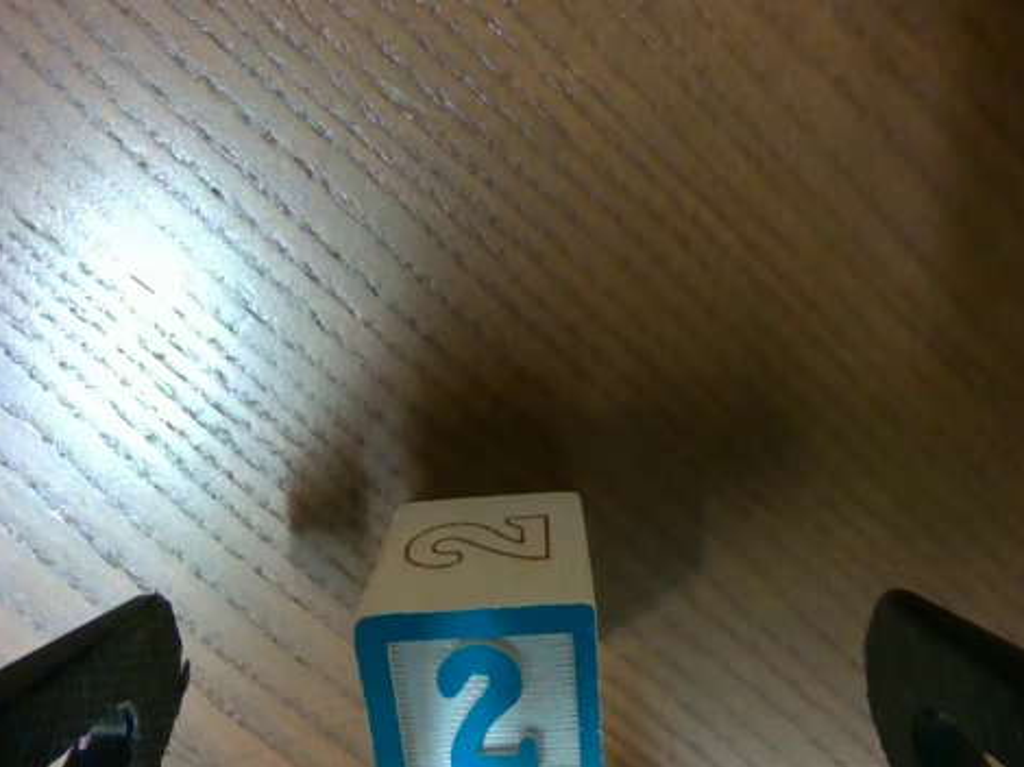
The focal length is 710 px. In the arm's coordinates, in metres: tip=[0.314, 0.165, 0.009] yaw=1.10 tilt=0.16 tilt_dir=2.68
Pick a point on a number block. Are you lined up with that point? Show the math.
Number block: at (473, 619)
Where the gripper would land: (512, 648)
Offset right in the image ≈ -0.005 m
Offset up in the image ≈ 0.010 m
Image right, in the arm's axes = (cos(yaw), sin(yaw)) = (cos(1.10), sin(1.10)) = (0.454, 0.891)
Image up, in the arm's axes = (-sin(yaw), cos(yaw)) = (-0.891, 0.454)
Move = offset right * image right + offset up * image up = -0.005 * (0.454, 0.891) + 0.010 * (-0.891, 0.454) = (-0.011, 0.000) m
Target = tip + move = (0.314, 0.165) + (-0.011, 0.000) = (0.303, 0.165) m
Distance to move = sqrt((-0.011)^2 + 0.000^2) = 0.011 m
Lined up (within 0.02 m)? 0.011 < 0.02, so yes
